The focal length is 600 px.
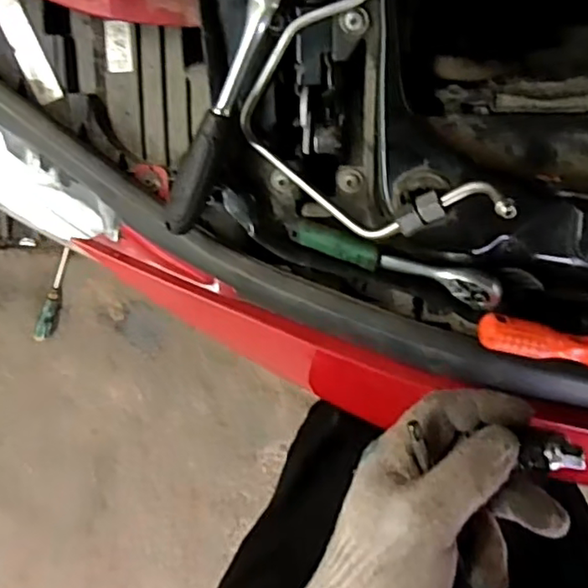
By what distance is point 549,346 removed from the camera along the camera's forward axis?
0.412 metres

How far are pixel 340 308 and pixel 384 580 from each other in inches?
7.06

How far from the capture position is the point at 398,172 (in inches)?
15.53

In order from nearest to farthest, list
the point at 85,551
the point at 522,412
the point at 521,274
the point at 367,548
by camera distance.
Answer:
the point at 367,548 → the point at 522,412 → the point at 521,274 → the point at 85,551

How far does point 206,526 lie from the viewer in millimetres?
1398

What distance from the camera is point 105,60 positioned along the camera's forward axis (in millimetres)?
453

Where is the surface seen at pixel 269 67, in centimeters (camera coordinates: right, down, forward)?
(-1.6, -15.3, 38.4)

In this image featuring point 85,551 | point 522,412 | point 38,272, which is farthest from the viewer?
point 85,551

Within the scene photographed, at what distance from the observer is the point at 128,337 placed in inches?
50.49

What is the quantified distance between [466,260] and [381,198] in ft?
0.240

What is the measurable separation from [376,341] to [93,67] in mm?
306

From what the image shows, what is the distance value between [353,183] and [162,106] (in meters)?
0.166

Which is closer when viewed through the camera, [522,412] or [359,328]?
[522,412]

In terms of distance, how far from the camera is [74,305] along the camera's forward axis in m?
1.306

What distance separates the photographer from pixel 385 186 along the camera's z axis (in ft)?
1.314

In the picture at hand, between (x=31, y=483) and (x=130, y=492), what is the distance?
226 millimetres

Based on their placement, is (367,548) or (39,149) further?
(39,149)

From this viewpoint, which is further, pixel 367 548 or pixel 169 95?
pixel 169 95

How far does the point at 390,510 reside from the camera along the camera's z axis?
336 millimetres

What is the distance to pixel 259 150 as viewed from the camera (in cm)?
41.3

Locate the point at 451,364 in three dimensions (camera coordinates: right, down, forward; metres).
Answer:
(0.112, 0.046, 0.446)

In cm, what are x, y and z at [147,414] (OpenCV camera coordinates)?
(-31.3, 24.5, 134.6)

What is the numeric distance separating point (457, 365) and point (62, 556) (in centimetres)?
131.9
